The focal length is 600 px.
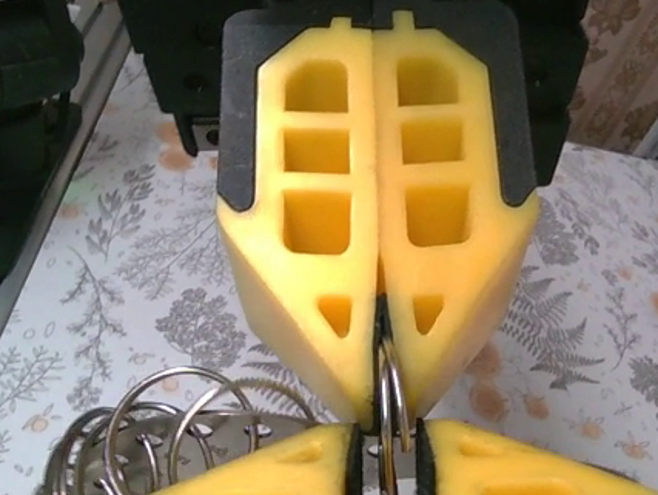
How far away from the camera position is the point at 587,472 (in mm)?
70

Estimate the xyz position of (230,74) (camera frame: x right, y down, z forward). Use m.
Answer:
(-0.017, -0.030, 0.107)

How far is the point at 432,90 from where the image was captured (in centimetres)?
10.8

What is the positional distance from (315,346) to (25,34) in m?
0.365

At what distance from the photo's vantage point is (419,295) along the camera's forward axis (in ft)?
0.297

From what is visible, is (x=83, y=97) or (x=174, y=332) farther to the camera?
(x=83, y=97)

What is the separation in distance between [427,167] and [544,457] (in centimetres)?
4.6

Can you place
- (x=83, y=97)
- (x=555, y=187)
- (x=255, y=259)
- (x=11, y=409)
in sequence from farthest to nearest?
1. (x=555, y=187)
2. (x=83, y=97)
3. (x=11, y=409)
4. (x=255, y=259)

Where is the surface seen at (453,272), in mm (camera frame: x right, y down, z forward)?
(19, 4, 92)

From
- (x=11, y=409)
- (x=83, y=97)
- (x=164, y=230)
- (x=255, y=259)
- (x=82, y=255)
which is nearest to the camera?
(x=255, y=259)

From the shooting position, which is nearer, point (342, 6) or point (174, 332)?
point (342, 6)

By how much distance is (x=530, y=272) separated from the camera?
1.793 feet

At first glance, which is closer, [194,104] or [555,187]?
[194,104]

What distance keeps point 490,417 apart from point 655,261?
316 millimetres

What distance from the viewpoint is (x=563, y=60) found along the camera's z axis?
0.136 meters

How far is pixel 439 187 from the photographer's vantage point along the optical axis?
95 millimetres

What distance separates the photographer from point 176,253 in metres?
0.459

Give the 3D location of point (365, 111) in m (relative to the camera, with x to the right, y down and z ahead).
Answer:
(0.006, -0.023, 0.100)

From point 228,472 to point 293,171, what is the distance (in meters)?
0.050

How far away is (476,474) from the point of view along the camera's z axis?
72mm

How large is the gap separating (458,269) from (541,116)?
7.6 centimetres

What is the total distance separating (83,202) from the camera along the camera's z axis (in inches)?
18.57

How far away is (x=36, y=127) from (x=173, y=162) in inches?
4.78
